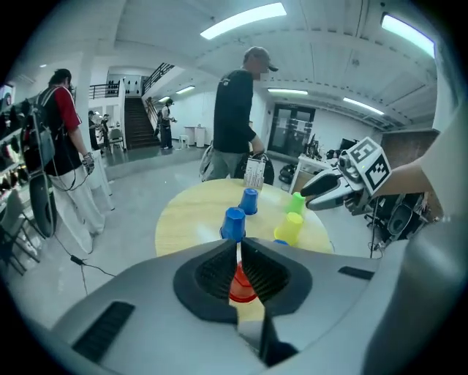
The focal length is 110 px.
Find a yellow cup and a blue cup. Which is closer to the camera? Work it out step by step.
Yellow cup: pixel (288, 231), depth: about 26.5 cm
Blue cup: pixel (247, 205), depth: about 37.0 cm
Depths: 26.5 < 37.0
Closer to the camera: yellow cup
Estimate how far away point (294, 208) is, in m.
0.390
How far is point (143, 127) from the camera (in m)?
3.166
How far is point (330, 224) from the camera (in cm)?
137.2
